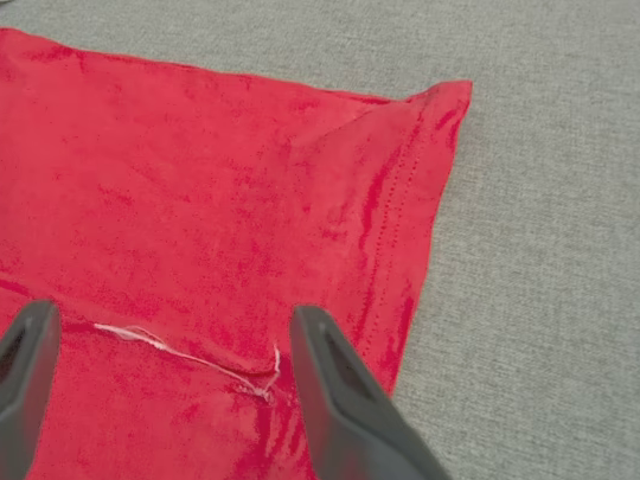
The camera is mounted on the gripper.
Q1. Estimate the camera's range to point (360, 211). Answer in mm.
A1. Point (360, 211) sits about 234 millimetres away.

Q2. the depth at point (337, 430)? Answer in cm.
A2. About 8.6 centimetres from the camera.

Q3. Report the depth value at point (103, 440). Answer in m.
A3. Point (103, 440) sits about 0.180 metres away.

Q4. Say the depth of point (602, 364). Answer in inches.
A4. Point (602, 364) sits about 8.4 inches away.

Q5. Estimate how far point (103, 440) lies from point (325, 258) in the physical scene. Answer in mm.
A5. They're about 102 millimetres apart.

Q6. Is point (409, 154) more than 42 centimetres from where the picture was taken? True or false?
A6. false

